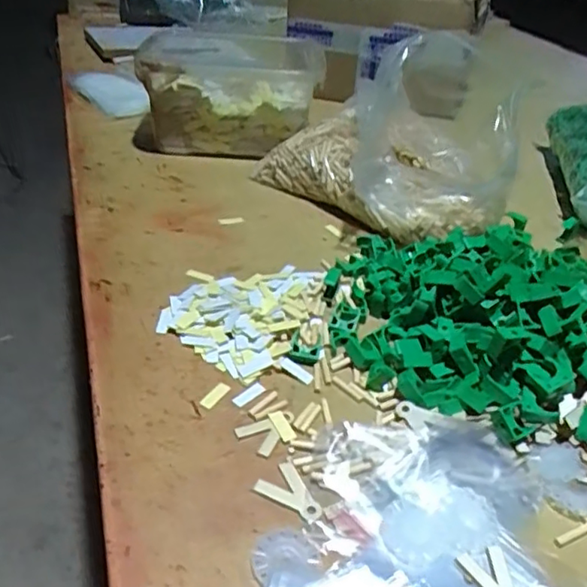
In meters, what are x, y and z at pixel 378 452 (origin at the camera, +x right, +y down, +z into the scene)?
(0.058, 0.108, 0.413)

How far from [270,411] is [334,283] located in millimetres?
152

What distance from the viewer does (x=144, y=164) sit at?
29.52 inches

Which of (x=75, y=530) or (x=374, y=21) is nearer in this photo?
(x=374, y=21)

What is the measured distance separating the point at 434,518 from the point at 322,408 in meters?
0.11

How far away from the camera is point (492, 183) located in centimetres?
64.6

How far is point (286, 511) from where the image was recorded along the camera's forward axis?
0.38 m

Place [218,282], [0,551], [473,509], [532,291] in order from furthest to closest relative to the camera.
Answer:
[0,551] → [218,282] → [532,291] → [473,509]

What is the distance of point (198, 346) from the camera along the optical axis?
49.0 cm

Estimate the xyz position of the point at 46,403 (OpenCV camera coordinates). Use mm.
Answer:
(-540, 241, 1303)

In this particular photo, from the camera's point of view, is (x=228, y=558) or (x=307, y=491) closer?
(x=228, y=558)

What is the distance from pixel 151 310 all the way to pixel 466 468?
28.5 centimetres

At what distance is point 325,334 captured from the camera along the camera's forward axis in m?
0.51

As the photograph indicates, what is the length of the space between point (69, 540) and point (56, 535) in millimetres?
30

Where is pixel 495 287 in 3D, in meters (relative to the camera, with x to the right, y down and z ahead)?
(0.160, -0.005, 0.482)

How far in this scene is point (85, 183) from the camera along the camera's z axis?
2.326ft

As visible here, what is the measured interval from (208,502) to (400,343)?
199 millimetres

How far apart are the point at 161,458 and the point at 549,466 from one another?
0.866 ft

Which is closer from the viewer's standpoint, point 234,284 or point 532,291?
point 532,291

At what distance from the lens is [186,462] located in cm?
40.3

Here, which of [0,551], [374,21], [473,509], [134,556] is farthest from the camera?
[0,551]

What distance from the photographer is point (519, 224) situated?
68.4 cm

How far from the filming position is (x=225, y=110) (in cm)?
77.0
